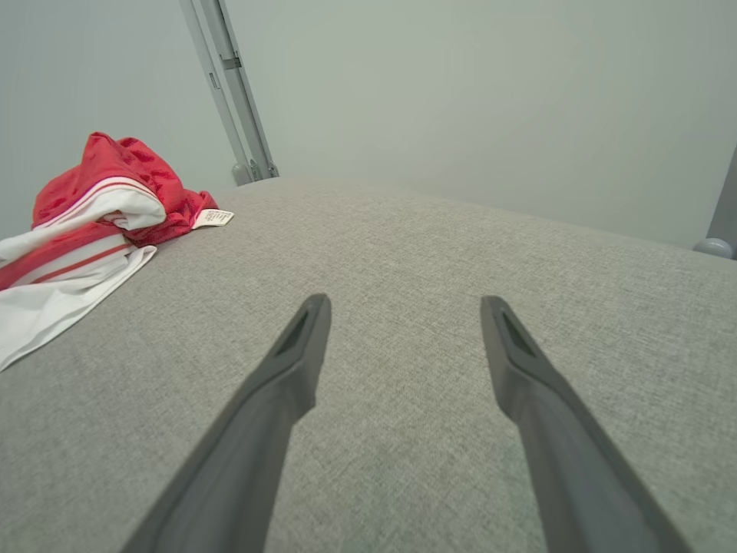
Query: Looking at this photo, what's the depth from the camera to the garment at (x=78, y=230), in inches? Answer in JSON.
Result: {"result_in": 11.1}
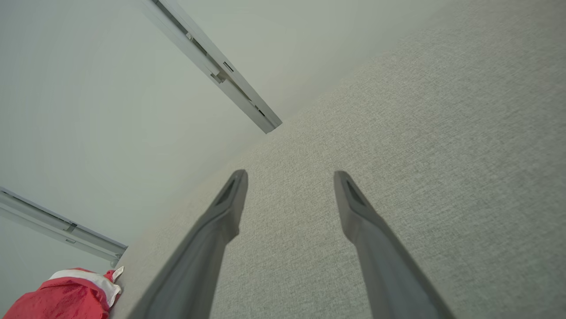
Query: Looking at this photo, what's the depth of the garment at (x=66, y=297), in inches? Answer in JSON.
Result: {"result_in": 15.1}
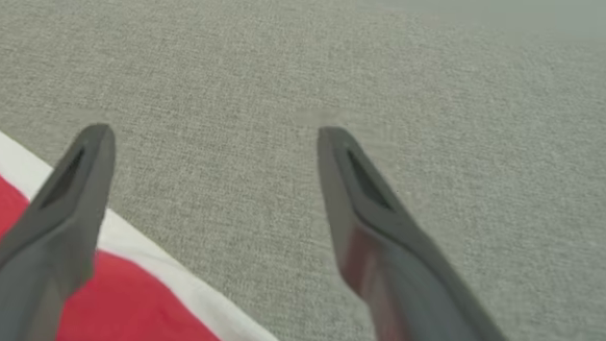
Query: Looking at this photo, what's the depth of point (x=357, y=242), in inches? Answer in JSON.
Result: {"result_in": 3.5}
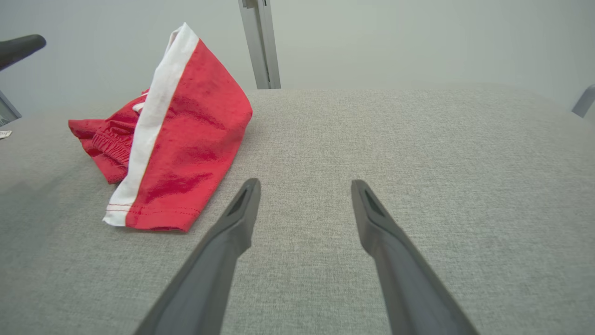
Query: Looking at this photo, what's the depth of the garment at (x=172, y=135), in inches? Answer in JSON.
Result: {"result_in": 7.8}
